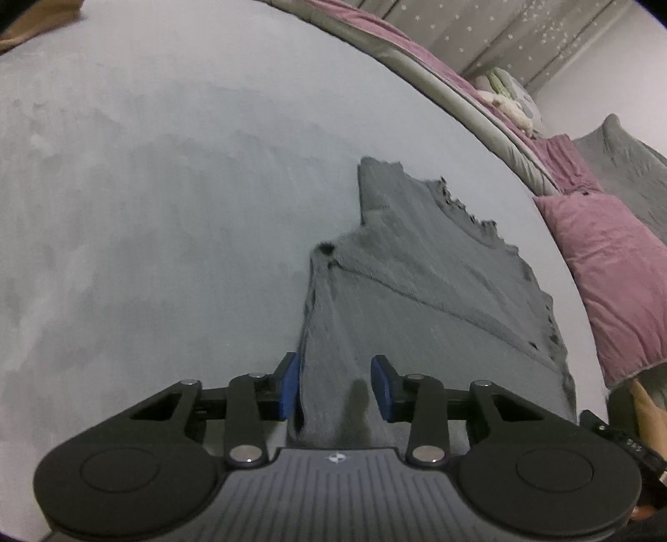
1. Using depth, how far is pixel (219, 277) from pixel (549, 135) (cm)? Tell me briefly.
The distance is about 206.8 cm.
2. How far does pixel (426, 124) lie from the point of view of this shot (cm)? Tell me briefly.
I'd estimate 55.6 cm.
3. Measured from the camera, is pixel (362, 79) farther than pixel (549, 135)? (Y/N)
N
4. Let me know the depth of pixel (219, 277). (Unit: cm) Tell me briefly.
Estimated at 16.7 cm.
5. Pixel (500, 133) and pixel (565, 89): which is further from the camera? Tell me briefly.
Farther: pixel (565, 89)
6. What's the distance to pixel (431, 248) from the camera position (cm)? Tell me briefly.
The camera is 28.1 cm from pixel (431, 248).
